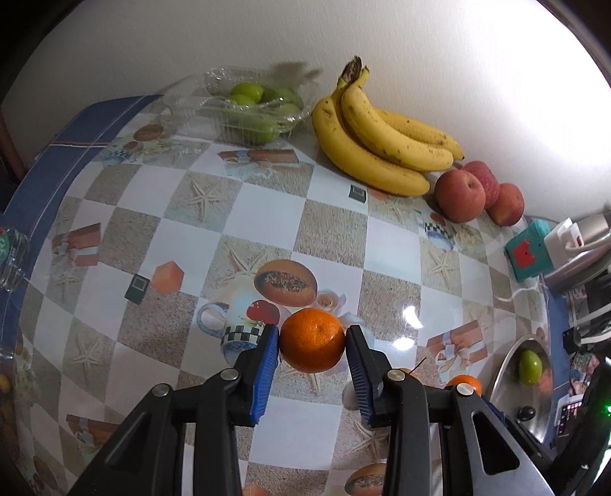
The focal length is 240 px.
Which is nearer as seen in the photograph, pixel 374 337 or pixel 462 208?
pixel 374 337

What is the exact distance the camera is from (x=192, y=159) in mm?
224

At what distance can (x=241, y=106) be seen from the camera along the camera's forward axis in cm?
20.1

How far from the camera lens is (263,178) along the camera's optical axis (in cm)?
23.1

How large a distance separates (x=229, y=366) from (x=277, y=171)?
0.20 metres

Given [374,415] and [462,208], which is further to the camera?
[462,208]

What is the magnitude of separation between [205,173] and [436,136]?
0.957 ft

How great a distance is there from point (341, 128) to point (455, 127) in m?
0.21

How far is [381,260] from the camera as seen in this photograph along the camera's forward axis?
222 mm

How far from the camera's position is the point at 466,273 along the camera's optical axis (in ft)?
0.80

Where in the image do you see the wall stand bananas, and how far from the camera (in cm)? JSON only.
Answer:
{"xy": [378, 145], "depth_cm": 22.4}

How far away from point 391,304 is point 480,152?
13.13 inches

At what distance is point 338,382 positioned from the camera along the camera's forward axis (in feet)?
0.57

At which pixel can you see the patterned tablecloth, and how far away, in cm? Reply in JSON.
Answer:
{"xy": [183, 237], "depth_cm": 19.0}

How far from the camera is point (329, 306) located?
19.6 centimetres

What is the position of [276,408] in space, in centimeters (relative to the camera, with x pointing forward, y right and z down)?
(15.6, -2.5, 10.7)

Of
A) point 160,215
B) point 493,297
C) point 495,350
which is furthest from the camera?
point 493,297

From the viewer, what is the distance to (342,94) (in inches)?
8.49

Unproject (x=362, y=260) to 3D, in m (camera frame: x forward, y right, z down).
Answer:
(0.218, 0.050, -0.008)
